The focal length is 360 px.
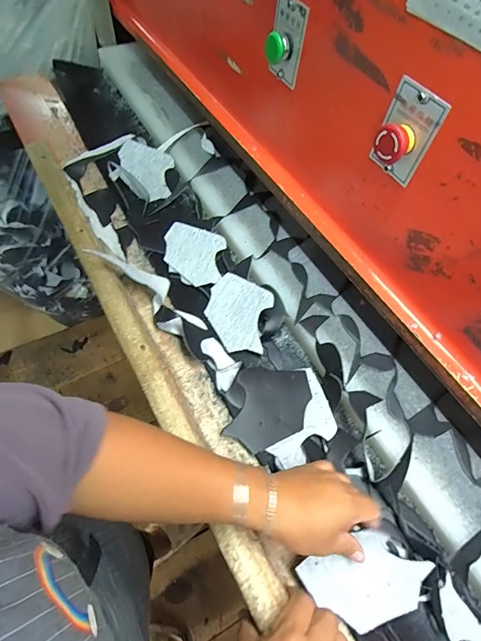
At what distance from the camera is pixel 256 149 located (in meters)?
0.599

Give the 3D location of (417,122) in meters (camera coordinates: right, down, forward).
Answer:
(0.174, -0.196, 0.352)

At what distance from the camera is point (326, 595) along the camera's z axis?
37.6cm

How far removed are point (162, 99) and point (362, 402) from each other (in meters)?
0.718

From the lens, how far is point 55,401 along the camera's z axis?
30.4 cm

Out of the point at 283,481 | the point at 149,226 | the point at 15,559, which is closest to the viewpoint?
the point at 15,559

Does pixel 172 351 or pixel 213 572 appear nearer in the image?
pixel 172 351

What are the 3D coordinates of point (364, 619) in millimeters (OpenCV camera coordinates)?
(124, 299, 375)

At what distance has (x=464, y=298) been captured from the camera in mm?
397

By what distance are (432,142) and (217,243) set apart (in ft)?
1.154

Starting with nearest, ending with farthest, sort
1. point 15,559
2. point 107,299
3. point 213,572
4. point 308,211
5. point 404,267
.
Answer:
point 15,559, point 404,267, point 107,299, point 308,211, point 213,572

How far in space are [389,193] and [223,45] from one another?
440 millimetres

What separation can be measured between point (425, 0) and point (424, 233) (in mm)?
209

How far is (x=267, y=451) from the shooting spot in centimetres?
45.1

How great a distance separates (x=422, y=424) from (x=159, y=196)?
0.568 meters

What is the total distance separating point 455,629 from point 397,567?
75mm

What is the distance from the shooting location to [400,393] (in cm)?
48.7

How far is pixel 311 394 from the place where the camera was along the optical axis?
50.1cm

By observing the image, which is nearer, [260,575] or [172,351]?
[260,575]

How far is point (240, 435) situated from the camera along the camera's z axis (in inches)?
17.99

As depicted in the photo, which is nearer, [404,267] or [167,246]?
[404,267]

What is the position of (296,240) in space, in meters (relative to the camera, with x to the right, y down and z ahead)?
(0.094, -0.136, 0.604)

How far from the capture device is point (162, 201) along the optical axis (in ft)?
2.189
